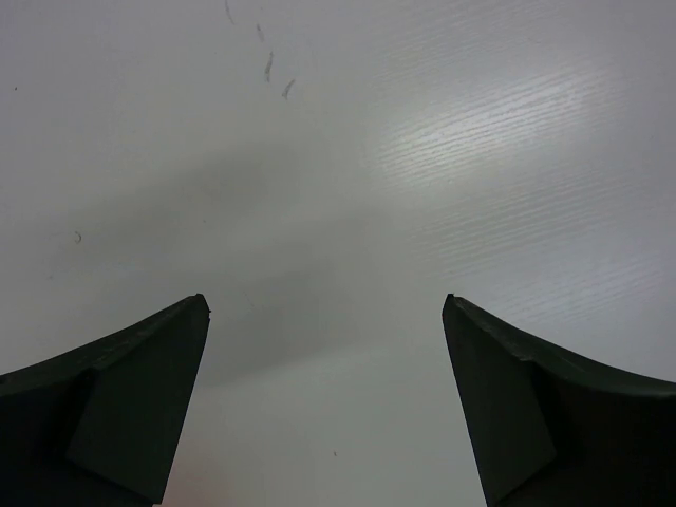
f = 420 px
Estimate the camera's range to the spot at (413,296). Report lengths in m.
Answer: 0.285 meters
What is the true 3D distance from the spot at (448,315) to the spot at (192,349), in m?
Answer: 0.087 meters
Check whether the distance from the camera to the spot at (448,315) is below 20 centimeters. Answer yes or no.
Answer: yes
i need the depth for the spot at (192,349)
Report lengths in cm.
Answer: 13.5 centimeters
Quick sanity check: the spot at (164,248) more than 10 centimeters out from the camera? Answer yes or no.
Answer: yes
